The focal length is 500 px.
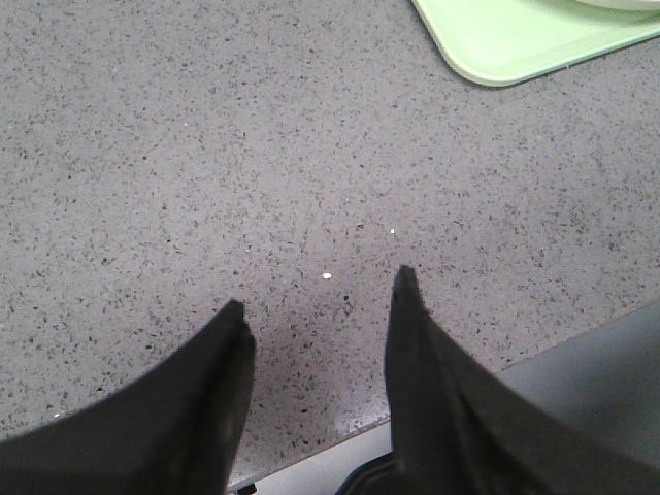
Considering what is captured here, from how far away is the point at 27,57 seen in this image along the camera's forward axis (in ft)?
1.01

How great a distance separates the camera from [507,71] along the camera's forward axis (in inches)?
12.68

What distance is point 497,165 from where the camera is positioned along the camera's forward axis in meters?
0.30

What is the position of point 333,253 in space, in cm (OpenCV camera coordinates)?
(0.2, 1.6, 27.8)

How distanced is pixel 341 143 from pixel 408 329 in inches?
7.99

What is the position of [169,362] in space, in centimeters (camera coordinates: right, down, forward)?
(-2.8, 2.4, 8.8)

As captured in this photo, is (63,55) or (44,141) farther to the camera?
(63,55)

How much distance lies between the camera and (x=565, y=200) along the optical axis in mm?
298

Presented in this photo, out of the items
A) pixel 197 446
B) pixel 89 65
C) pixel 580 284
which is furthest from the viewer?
pixel 89 65

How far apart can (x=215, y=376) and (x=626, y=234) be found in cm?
28.1

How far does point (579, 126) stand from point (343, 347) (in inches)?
7.91

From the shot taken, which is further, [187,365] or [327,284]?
[327,284]

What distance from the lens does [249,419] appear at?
0.24 m

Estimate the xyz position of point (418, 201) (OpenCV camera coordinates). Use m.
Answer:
(0.050, -0.013, 0.292)

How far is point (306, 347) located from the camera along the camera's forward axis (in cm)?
25.9

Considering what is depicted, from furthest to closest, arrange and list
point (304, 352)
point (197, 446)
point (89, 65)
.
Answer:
point (89, 65) > point (304, 352) > point (197, 446)

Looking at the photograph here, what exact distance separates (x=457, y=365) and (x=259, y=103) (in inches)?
9.79

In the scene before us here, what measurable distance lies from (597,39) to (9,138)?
0.37m

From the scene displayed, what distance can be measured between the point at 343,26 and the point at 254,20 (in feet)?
0.19

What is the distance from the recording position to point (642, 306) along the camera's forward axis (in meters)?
0.28

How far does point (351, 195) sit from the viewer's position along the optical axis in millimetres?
291

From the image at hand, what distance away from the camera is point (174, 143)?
0.29 metres

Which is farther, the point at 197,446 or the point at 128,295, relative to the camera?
the point at 128,295
